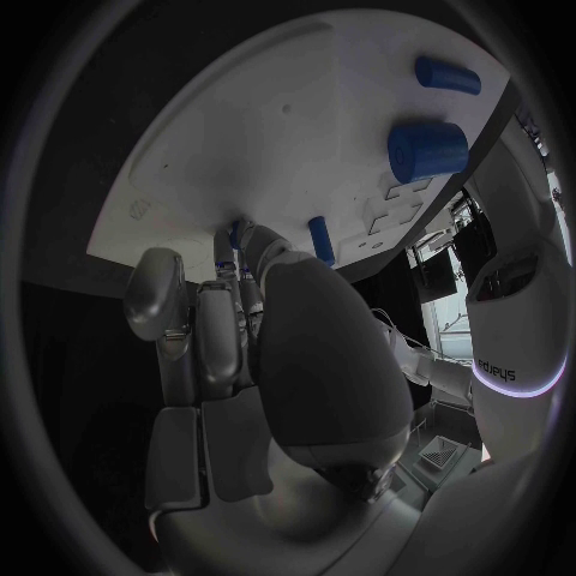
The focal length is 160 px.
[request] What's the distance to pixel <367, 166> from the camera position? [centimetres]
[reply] 10.8
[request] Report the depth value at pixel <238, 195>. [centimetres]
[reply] 9.3
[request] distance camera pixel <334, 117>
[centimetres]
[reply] 6.1
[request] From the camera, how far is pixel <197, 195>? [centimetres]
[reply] 8.2
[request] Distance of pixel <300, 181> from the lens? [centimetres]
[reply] 9.7
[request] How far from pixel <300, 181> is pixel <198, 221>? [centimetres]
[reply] 7.4
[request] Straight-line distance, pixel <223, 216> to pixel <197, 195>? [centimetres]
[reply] 2.7
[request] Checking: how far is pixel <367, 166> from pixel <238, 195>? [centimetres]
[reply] 10.4
